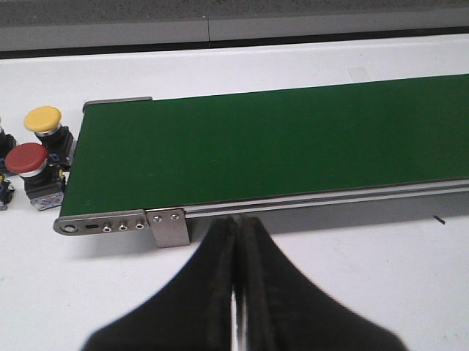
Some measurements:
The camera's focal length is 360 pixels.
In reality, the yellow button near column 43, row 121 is 3.8 centimeters wide.
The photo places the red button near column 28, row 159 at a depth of 35.6 centimeters.
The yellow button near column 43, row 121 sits 39.0 centimeters from the camera.
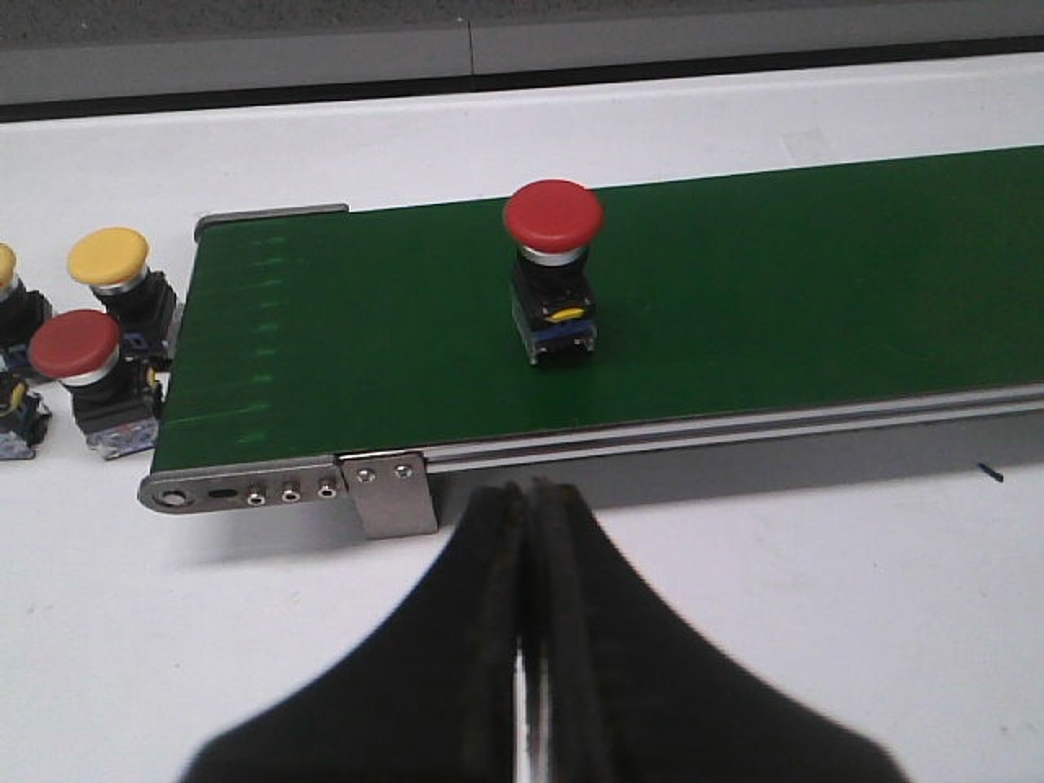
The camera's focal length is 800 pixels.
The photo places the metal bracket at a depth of 35.0 centimeters.
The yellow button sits 38.9 centimeters from the camera.
